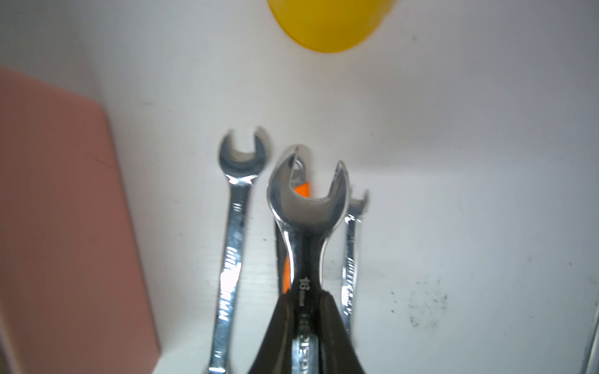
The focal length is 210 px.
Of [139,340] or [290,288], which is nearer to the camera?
[290,288]

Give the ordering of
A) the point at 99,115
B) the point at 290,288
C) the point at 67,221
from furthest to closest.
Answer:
the point at 99,115, the point at 67,221, the point at 290,288

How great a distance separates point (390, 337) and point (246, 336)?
136 millimetres

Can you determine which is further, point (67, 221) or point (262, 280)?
point (262, 280)

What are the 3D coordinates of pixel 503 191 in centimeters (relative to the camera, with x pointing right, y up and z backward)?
(18.3, -0.4, -18.7)

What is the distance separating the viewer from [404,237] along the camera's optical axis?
7.33 inches

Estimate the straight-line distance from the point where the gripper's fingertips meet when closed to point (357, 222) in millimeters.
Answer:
102

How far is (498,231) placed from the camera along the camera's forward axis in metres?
0.192

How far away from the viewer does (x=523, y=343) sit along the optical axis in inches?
8.23

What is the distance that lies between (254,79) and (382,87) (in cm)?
10.1

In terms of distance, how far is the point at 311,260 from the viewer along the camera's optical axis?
0.285ft

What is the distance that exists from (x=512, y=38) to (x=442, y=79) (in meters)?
0.065

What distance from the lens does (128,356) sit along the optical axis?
0.506 feet

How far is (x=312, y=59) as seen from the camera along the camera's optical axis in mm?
162

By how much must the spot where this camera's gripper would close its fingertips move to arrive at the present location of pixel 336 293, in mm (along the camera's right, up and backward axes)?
(33, -39, -94)

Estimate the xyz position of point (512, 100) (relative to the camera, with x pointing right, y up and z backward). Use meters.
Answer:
(0.180, 0.068, -0.176)

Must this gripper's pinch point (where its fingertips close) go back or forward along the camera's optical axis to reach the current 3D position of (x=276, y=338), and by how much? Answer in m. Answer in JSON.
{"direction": "back", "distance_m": 0.035}

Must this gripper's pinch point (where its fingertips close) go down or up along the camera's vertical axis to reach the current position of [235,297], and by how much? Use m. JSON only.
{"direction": "down", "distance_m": 0.041}

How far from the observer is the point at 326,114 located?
16.8 cm

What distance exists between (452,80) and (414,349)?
0.231 meters

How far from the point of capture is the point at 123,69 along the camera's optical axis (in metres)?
0.158

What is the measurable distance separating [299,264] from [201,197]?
12.1 centimetres

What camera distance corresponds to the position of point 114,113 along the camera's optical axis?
161 mm

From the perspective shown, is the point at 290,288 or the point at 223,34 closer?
the point at 290,288

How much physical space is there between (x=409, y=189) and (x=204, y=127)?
176 mm

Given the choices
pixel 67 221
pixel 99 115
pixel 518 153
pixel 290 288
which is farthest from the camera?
pixel 518 153

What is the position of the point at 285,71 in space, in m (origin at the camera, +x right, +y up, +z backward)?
(-0.010, 0.083, -0.162)
